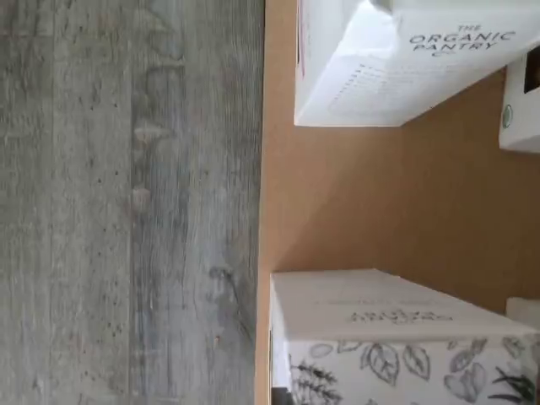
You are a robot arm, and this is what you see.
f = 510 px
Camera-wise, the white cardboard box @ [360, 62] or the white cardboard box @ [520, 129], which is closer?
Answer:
The white cardboard box @ [360, 62].
